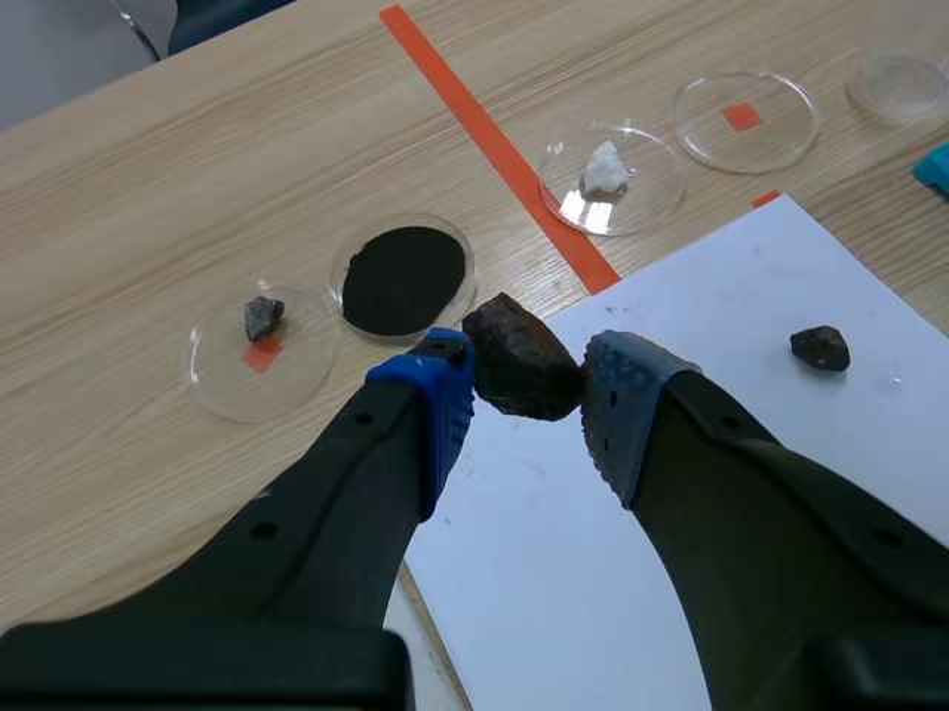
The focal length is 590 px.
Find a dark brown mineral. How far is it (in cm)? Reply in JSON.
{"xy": [519, 360], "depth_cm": 14.6}
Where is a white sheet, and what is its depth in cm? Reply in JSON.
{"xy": [742, 385], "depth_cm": 30.5}
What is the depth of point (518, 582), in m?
0.275
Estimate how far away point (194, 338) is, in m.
0.359
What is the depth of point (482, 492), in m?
0.295
